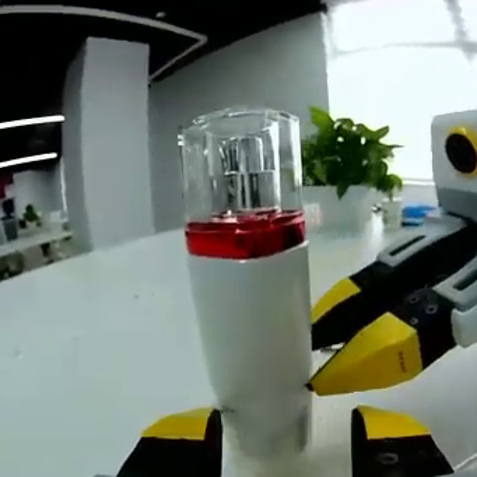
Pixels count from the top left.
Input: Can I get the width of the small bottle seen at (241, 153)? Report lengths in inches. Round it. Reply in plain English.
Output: The true width of the small bottle seen at (241, 153) is 2 in.
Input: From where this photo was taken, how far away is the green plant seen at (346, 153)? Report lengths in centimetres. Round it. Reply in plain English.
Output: Measured from the camera, the green plant seen at (346, 153) is 77 cm away.
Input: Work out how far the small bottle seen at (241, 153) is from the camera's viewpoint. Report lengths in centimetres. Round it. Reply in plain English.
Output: Along the camera's viewing axis, the small bottle seen at (241, 153) is 9 cm out.
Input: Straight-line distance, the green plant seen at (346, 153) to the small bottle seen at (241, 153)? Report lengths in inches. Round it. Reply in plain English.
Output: Between the green plant seen at (346, 153) and the small bottle seen at (241, 153), the distance is 30 in.
